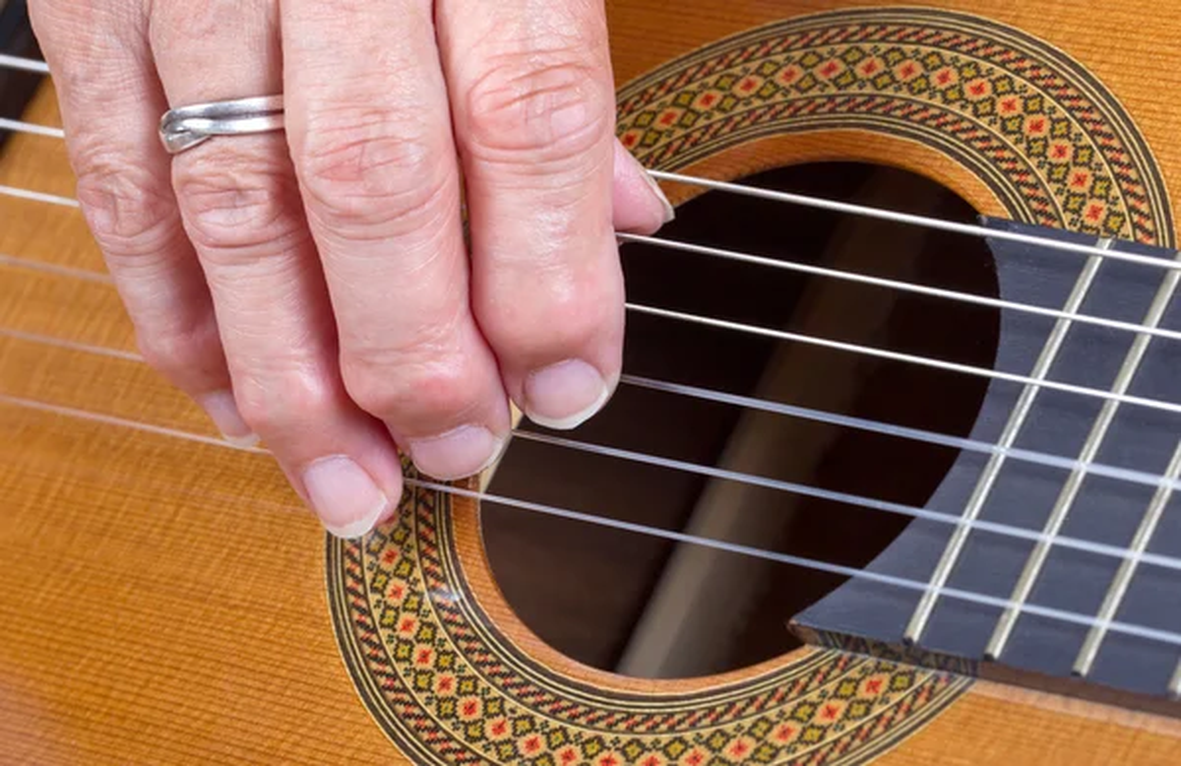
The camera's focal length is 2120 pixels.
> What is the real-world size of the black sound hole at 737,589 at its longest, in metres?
approx. 0.083 metres
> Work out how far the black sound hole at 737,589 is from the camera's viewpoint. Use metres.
approx. 0.286 metres
